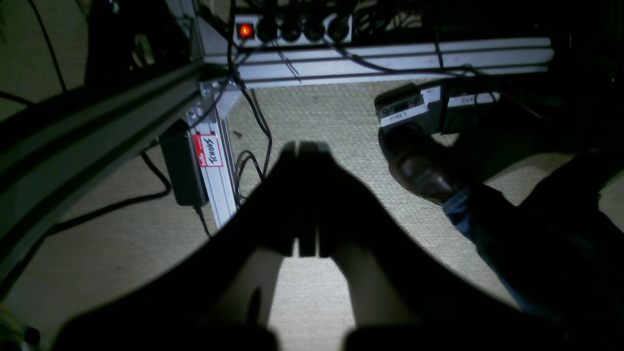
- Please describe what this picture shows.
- The picture shows a dimly lit view looking down past dark gripper jaws at a floor with metal framing, black cables, a device with a glowing red light, and a person's leg in blue trousers with a brown shoe.
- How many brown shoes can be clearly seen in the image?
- One brown shoe can be clearly seen.
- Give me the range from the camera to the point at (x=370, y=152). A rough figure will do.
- approx. 69 cm
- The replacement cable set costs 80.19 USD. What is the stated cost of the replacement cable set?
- 80.19 USD
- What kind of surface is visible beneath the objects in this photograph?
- The objects rest on a beige, finely textured floor that resembles carpet.
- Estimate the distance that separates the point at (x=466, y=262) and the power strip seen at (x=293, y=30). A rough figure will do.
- approx. 89 cm
